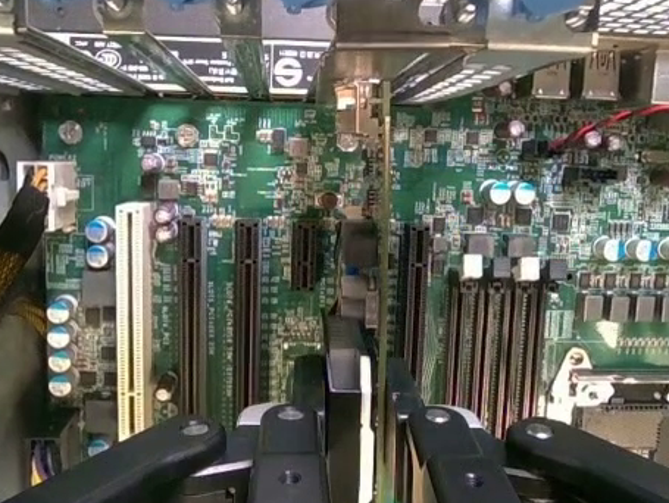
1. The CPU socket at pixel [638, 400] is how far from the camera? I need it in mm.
The CPU socket at pixel [638, 400] sits about 238mm away.
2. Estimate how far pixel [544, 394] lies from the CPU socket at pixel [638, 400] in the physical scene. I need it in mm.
About 39mm apart.
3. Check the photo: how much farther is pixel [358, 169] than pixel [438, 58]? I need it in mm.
Roughly 100mm.
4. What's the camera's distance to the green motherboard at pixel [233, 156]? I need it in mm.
I'd estimate 210mm.
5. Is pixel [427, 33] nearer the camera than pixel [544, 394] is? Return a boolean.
true
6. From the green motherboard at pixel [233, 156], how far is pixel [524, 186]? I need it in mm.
Roughly 107mm.
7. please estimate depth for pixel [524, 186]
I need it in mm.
214mm.
